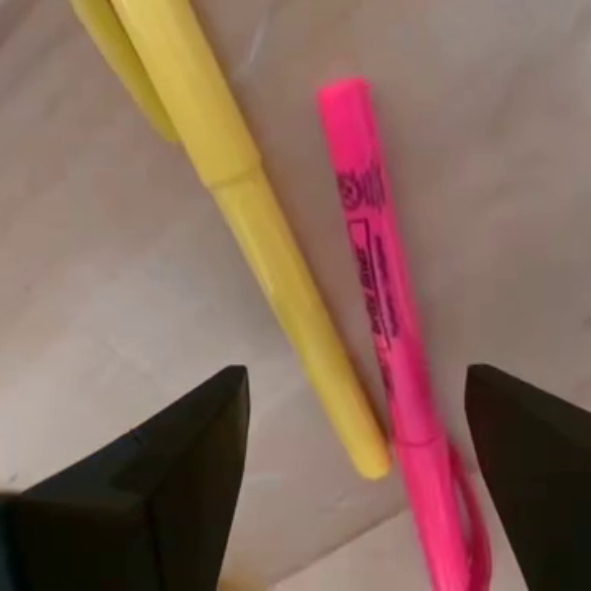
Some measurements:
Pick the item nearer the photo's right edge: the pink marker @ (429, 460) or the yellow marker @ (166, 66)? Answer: The pink marker.
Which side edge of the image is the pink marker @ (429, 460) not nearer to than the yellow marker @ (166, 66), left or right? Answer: Left.
